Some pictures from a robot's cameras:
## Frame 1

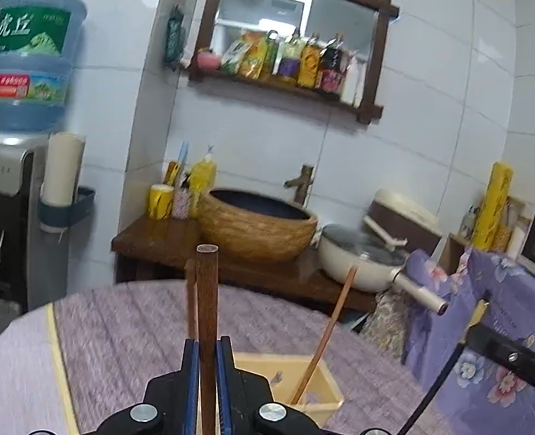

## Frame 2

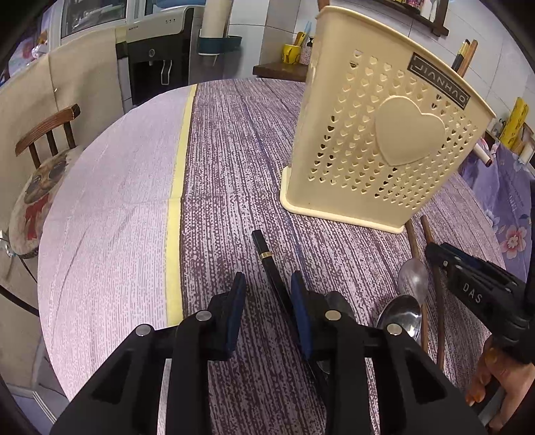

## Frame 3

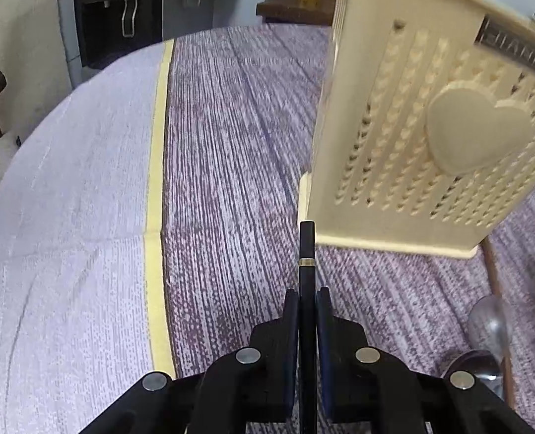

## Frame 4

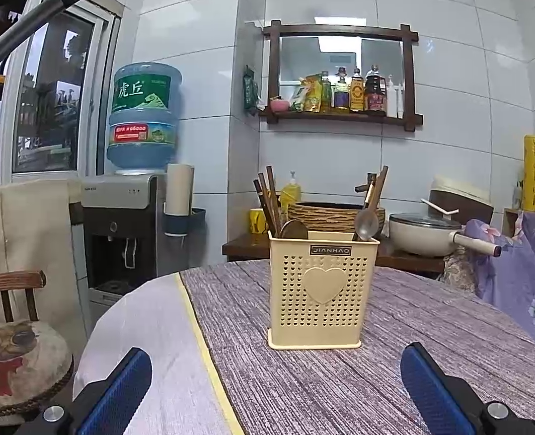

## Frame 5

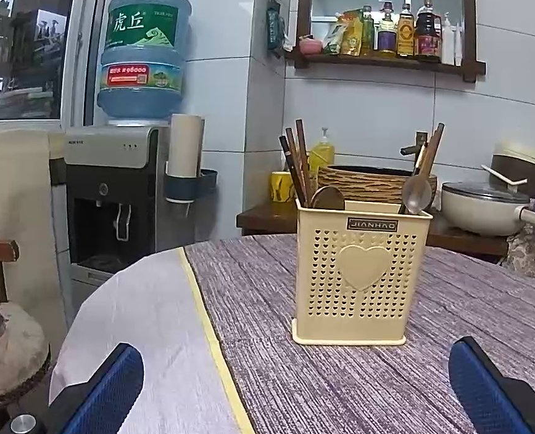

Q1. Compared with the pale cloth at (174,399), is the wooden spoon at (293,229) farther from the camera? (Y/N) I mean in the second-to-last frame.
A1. Y.

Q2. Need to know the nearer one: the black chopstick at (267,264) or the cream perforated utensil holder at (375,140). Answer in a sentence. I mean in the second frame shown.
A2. Comparing the black chopstick at (267,264) with the cream perforated utensil holder at (375,140), the nearer to the camera is the cream perforated utensil holder.

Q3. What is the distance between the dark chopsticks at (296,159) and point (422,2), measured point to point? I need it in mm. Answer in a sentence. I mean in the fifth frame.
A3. As the crow flies, the dark chopsticks at (296,159) to point (422,2) is 1270 mm.

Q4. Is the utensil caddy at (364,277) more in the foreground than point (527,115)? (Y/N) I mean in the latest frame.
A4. Y.

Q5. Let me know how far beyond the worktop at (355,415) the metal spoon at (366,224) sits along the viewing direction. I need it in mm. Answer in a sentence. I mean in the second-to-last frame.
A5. From the viewpoint, the metal spoon at (366,224) is farther than the worktop at (355,415) by approximately 169 mm.

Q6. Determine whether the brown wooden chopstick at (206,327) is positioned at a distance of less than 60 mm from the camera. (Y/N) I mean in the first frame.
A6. N.

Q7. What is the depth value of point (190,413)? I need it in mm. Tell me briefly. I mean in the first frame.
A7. The range from the camera to point (190,413) is 74 mm.

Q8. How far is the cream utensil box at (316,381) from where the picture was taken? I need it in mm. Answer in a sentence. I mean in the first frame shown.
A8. The cream utensil box at (316,381) lies at roughly 314 mm from the camera.

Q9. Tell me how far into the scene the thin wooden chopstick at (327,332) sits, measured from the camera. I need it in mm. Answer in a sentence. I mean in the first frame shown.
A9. Measured from the camera, the thin wooden chopstick at (327,332) is 334 mm away.

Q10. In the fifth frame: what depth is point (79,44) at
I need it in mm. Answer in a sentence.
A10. The estimated depth of point (79,44) from the camera is 1033 mm.

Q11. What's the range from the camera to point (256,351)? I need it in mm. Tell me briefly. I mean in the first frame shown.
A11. The distance between the lens and point (256,351) is 563 mm.

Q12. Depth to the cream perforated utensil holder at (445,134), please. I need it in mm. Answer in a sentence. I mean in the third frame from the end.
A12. The estimated depth of the cream perforated utensil holder at (445,134) from the camera is 110 mm.

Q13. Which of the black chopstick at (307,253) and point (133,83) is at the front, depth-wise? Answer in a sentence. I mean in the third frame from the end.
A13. Of the black chopstick at (307,253) and point (133,83), the lower depth value goes to the black chopstick at (307,253).

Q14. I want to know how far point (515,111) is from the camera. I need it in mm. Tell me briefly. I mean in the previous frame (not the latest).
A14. Point (515,111) is at a depth of 1169 mm.

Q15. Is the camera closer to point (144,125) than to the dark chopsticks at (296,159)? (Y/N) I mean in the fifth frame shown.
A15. N.

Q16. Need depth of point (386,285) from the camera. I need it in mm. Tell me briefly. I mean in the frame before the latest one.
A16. Point (386,285) appears at a camera distance of 677 mm.

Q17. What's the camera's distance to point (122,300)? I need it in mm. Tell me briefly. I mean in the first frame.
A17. The picture puts point (122,300) at a depth of 584 mm.

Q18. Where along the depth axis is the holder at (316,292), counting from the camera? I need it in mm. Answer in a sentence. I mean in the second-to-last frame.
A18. Along the camera's viewing axis, the holder at (316,292) is 383 mm out.

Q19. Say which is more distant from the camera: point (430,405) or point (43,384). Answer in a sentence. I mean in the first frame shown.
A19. Of the pair point (430,405) and point (43,384), the one farther out is point (430,405).

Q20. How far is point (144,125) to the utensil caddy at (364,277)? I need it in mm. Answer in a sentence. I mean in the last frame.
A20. As the crow flies, point (144,125) to the utensil caddy at (364,277) is 822 mm.

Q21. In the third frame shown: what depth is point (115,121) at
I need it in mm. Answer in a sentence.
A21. Relative to the camera, point (115,121) sits at a depth of 253 mm.

